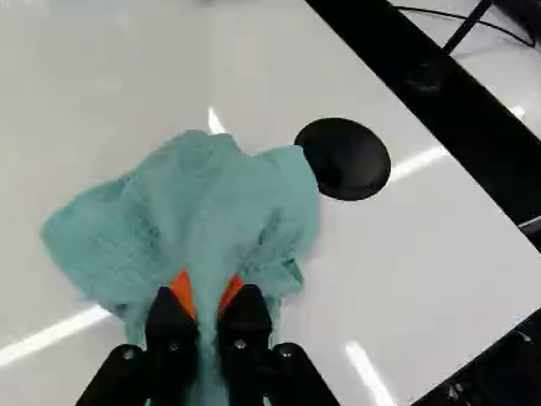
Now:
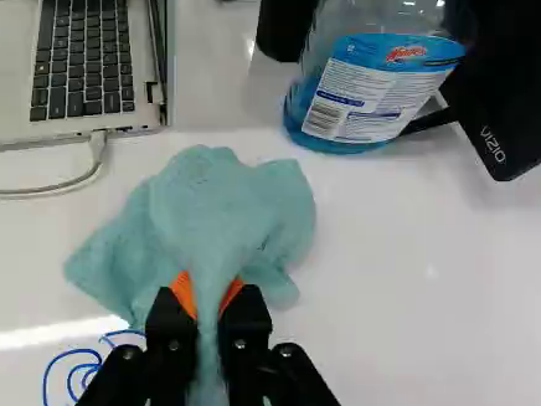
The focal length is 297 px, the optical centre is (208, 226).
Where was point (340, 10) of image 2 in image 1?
out of view
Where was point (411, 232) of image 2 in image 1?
[147, 30]
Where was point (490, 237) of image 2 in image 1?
[210, 21]
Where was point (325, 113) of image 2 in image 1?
out of view
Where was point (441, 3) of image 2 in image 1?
out of view
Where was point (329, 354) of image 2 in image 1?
[78, 116]
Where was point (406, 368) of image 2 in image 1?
[138, 111]
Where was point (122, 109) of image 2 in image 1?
out of view
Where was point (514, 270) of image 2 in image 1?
[228, 37]
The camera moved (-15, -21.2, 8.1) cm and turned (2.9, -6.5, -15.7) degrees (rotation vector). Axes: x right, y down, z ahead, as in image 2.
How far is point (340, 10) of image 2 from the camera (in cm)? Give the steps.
In image 1: out of view, so can't triangulate
Depth by eye ≈ 19.3 cm
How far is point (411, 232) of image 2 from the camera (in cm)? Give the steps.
In image 1: (147, 30)
Lens distortion: small
Without the rotation = (147, 30) rotated by (-2.9, 6.5, 15.7) degrees = (233, 48)
Disparity in y = 48 − 232 = -184 px
Pixels from centre = 48 − 226 = -178 px
Depth = (focal length × move down − pixels from centre × move ahead) ÷ disparity = (297 × (-21.2) − (-178) × 8.1) ÷ (-184) = (-6296.4 − (-1441.8)) ÷ (-184) = -4854.6 ÷ (-184) = 26.4 cm
